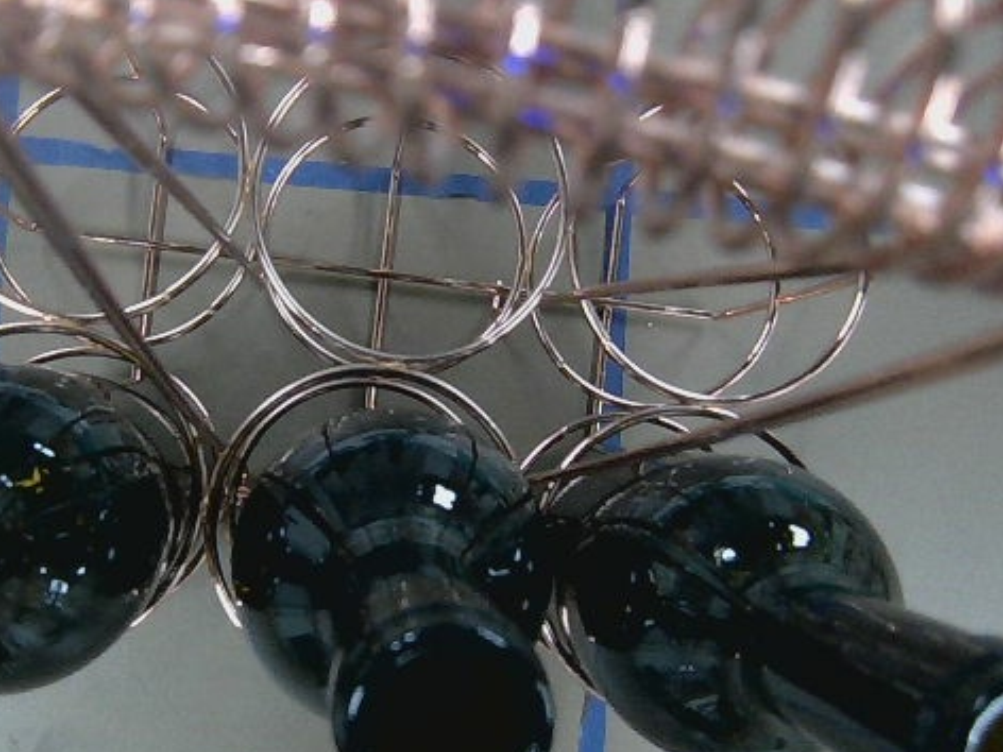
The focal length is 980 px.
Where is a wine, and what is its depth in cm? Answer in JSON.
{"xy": [426, 634], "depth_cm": 12.0}
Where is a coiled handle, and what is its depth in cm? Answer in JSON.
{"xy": [564, 79], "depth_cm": 6.8}
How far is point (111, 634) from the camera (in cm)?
21.1
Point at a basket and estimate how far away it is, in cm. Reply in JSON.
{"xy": [375, 249], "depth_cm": 37.6}
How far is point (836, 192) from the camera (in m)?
0.10
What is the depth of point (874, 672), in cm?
14.9
